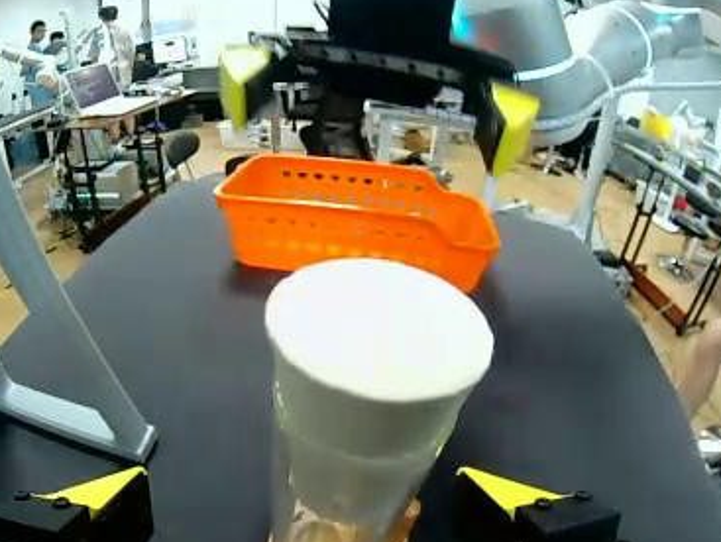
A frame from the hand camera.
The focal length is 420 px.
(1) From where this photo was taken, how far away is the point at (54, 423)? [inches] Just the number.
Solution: 9.0
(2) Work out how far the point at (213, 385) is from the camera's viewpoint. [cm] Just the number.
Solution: 30.0
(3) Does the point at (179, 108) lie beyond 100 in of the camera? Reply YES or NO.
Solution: YES
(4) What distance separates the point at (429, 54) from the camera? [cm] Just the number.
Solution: 19.4
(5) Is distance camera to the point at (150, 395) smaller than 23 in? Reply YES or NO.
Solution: YES
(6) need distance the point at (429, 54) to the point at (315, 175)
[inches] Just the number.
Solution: 13.5
